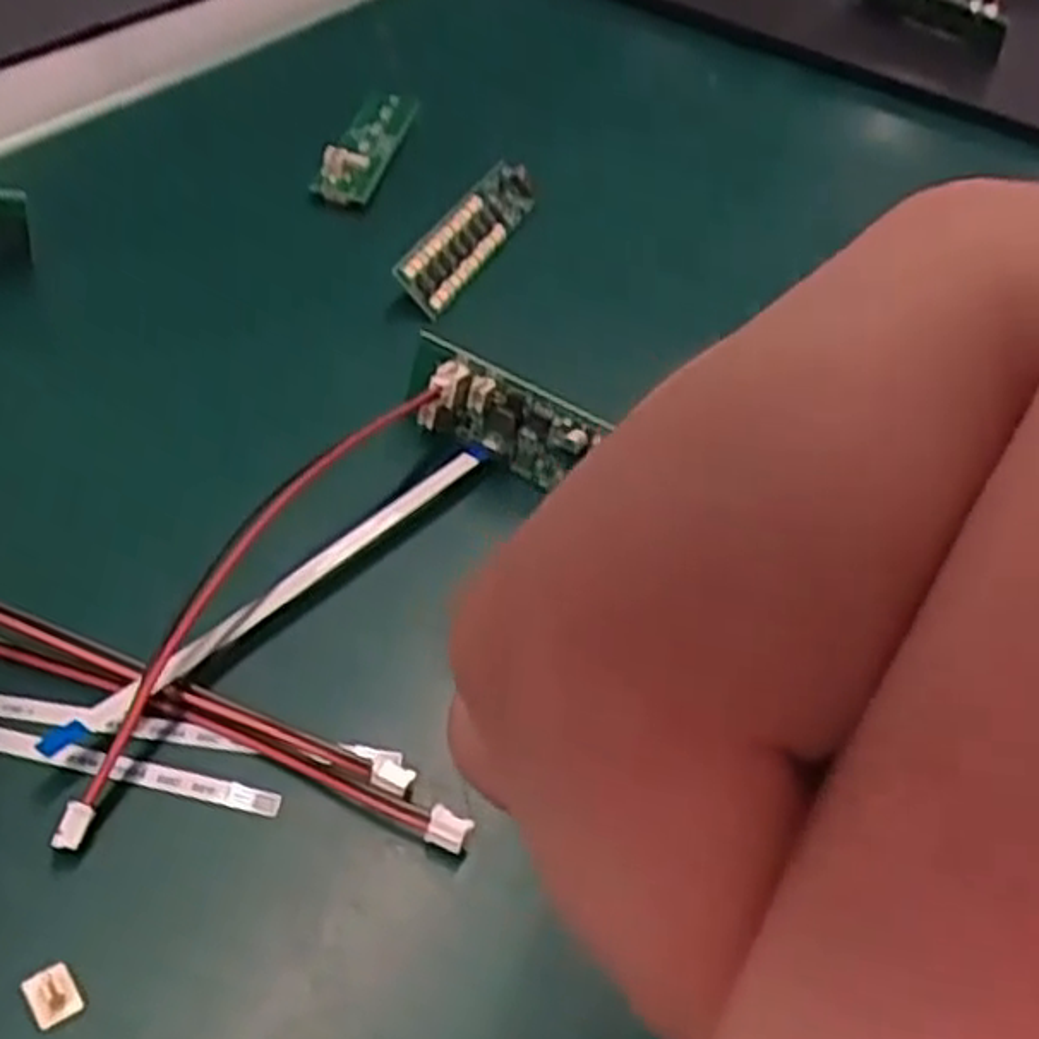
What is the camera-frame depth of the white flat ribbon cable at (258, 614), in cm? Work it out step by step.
Opposite edges: (43, 754), (487, 453)
Real span across the line of sight: about 10.5 cm
Span in pixels = sqrt((487 - 43)^2 + (754 - 453)^2) = 536 px
Focal length: about 1110 px
Depth = focal length * real span / span in pixels = 1110 * 10.5 / 536 = 21.7 cm
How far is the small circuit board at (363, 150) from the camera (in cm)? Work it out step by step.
Opposite edges: (391, 93), (331, 204)
Real span across the line of sight: about 4.1 cm
Span in pixels = sqrt((391 - 331)^2 + (204 - 93)^2) = 126 px
Depth = focal length * real span / span in pixels = 1110 * 4.1 / 126 = 36.1 cm
